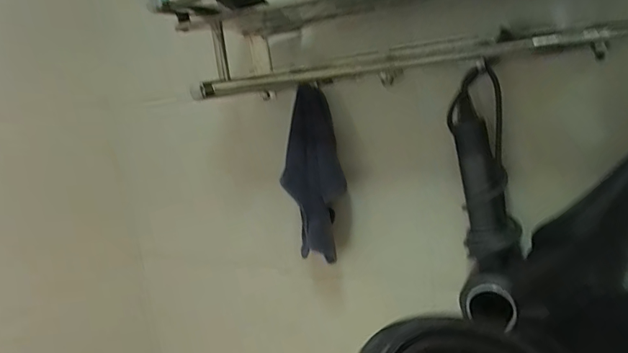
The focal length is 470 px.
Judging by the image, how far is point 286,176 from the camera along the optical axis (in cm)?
62.1

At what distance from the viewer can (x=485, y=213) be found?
55.7 centimetres

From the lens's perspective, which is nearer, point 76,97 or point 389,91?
point 389,91

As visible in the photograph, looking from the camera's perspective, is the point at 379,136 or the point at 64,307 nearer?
the point at 379,136

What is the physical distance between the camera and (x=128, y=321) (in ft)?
2.470

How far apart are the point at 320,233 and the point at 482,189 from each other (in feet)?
0.700

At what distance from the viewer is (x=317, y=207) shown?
2.053 feet

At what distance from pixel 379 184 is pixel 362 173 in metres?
0.032

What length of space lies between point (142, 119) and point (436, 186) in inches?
19.20

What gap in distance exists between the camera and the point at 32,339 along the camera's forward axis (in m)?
0.722

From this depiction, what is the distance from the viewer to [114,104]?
795 millimetres

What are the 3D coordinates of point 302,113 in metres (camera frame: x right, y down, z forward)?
(-0.016, -0.084, 0.626)

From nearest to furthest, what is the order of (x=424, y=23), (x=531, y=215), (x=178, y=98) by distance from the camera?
1. (x=531, y=215)
2. (x=424, y=23)
3. (x=178, y=98)

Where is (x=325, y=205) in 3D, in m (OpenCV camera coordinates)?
(0.015, 0.038, 0.621)

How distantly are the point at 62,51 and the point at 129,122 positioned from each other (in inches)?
8.01

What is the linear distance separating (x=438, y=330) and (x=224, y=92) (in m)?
0.503

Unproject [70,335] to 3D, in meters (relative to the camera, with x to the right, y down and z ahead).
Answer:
(-0.382, 0.250, 0.741)

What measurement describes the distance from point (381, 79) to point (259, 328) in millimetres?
457

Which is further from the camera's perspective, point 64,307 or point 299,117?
point 64,307

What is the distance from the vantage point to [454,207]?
691 millimetres

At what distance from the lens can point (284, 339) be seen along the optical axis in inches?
31.67

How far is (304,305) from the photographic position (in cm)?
77.1

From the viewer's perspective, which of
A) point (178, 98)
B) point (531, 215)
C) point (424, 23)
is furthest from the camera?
point (178, 98)
